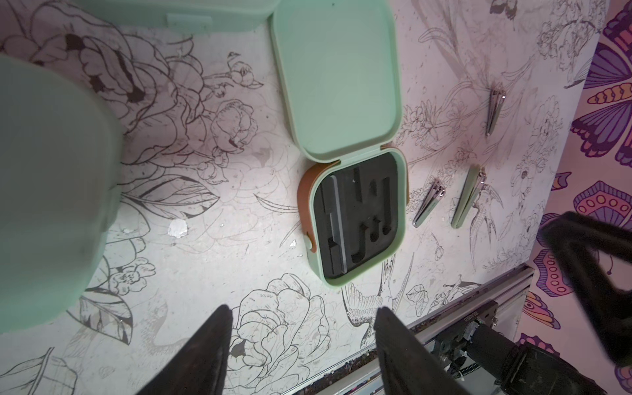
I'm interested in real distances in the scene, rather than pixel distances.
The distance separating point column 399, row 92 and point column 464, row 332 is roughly 40.9 cm.
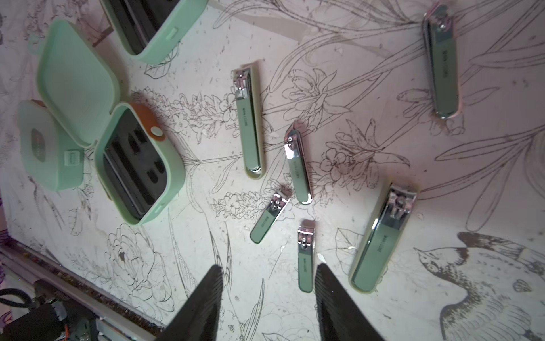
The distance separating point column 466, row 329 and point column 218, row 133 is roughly 22.8 cm.
